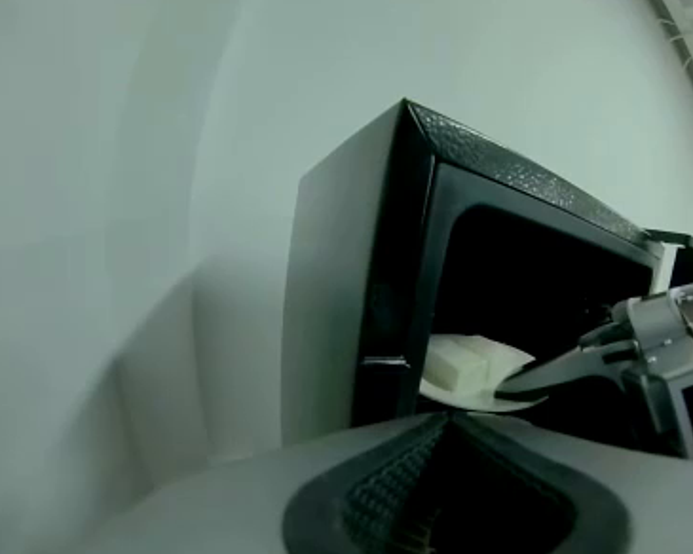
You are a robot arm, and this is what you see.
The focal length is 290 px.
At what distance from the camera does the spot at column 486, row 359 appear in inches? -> Around 8.0 in.
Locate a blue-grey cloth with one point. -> Can't see any blue-grey cloth.
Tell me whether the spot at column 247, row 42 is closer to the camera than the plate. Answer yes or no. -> No.
